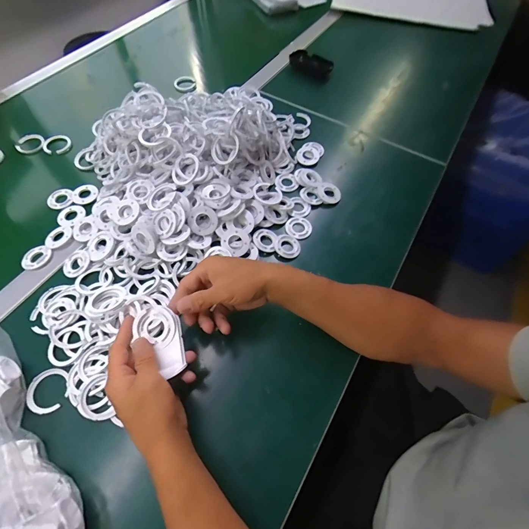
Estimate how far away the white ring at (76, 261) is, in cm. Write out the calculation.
Edge pixels: (64, 274), (88, 252)
Real span ~ 5.0 cm
Apparent span = sqrt((88 - 64)**2 + (274 - 252)**2) = 33 px
Focal length ~ 290 px
Distance from the camera = focal length * real span / apparent span = 290 * 5.0 / 33 = 43.9 cm
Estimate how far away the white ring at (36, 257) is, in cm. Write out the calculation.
Edge pixels: (21, 265), (51, 250)
Real span ~ 5.3 cm
Apparent span = sqrt((51 - 21)**2 + (265 - 250)**2) = 34 px
Distance from the camera = focal length * real span / apparent span = 290 * 5.3 / 34 = 45.2 cm
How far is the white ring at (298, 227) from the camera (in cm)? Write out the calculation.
Edge pixels: (284, 228), (312, 228)
Real span ~ 4.7 cm
Apparent span = 312 - 284 = 28 px
Distance from the camera = focal length * real span / apparent span = 290 * 4.7 / 28 = 48.7 cm
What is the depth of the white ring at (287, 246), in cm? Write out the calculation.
Edge pixels: (274, 247), (300, 247)
Real span ~ 4.1 cm
Apparent span = 300 - 274 = 26 px
Distance from the camera = focal length * real span / apparent span = 290 * 4.1 / 26 = 45.7 cm
